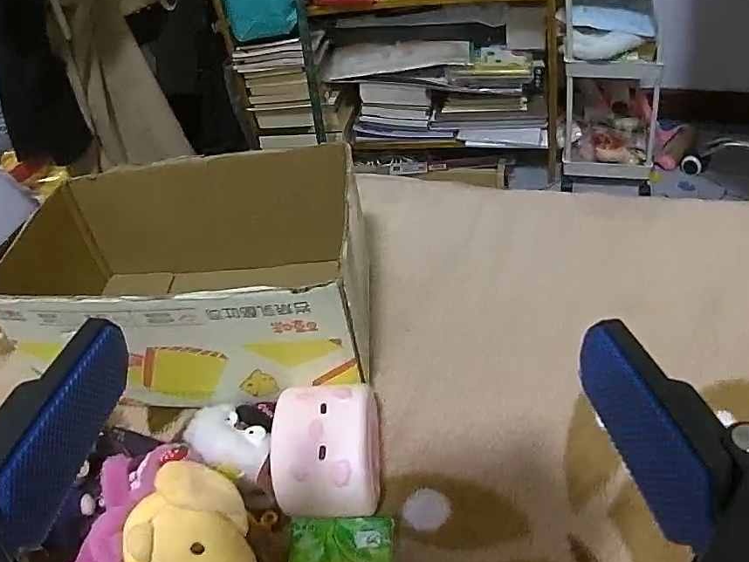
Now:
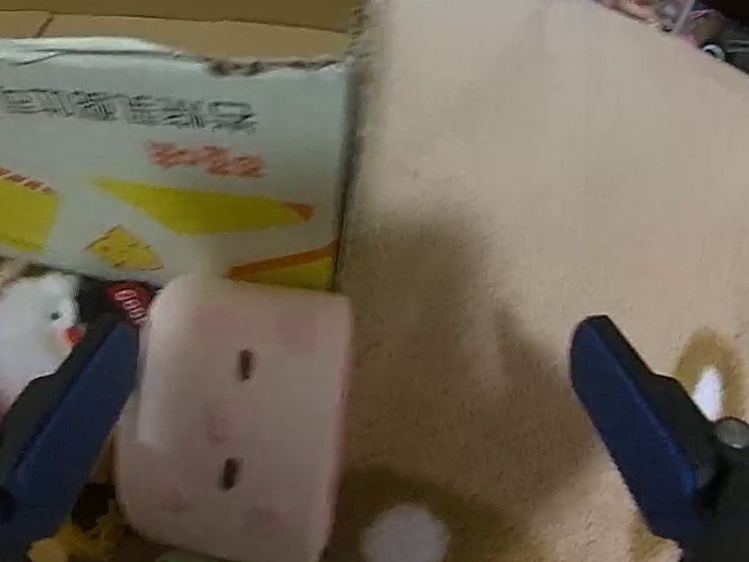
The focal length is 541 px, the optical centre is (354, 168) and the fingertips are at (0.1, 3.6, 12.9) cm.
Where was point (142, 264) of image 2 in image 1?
[268, 391]
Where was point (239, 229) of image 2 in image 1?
[313, 359]
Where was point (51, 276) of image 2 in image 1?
[219, 405]
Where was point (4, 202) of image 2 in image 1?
[196, 369]
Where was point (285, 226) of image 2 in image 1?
[332, 352]
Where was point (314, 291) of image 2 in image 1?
[351, 383]
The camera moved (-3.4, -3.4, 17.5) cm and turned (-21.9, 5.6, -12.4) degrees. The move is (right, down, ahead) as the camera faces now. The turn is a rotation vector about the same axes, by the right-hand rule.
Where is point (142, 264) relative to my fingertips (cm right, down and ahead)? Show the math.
In image 1: (268, 391)
Lens distortion: too large to triangulate
Depth by eye ≈ 16.2 cm
Right of the camera ≈ -6.8 cm
Down from the camera ≈ 3.1 cm
From the fingertips = (right, down, depth) - fingertips = (-6.8, 3.1, 16.2) - (0.1, 3.6, 12.9) = (-6.9, -0.5, 3.3) cm
If I closed now, would that point be between the fingertips? no
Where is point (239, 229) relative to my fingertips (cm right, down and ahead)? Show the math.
In image 1: (313, 359)
Lens distortion: too large to triangulate
Depth by eye ≈ 13.8 cm
Right of the camera = (x - centre x) × depth / focal length = (239 - 354) × 13.8 / 541 = -2.9 cm
Down from the camera = (y - centre y) × depth / focal length = (229 - 168) × 13.8 / 541 = 1.6 cm
From the fingertips = (right, down, depth) - fingertips = (-2.9, 1.6, 13.8) - (0.1, 3.6, 12.9) = (-3.0, -2.0, 0.9) cm
If I closed now, would that point be between the fingertips? maybe
